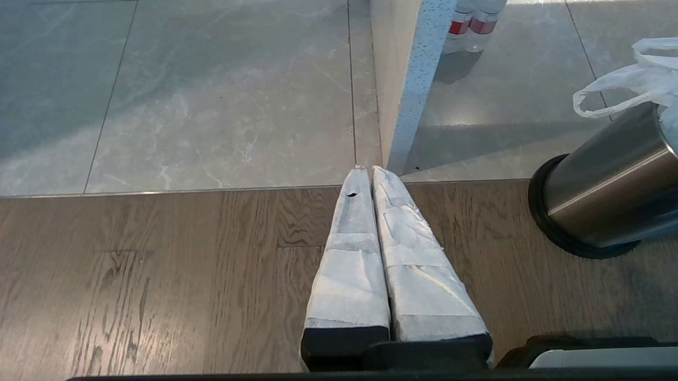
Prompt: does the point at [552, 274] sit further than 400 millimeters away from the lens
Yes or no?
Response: yes

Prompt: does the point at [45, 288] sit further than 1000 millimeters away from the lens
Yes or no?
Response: no

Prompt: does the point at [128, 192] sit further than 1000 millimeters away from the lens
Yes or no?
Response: no

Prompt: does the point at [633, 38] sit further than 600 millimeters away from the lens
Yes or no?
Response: yes

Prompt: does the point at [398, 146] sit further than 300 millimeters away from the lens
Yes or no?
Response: yes

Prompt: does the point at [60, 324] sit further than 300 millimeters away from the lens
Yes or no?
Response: yes

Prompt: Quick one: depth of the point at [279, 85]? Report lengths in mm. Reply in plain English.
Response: The depth of the point at [279, 85] is 880 millimeters.

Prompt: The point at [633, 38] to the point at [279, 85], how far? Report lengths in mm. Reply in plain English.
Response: As the crow flies, the point at [633, 38] to the point at [279, 85] is 945 millimeters.

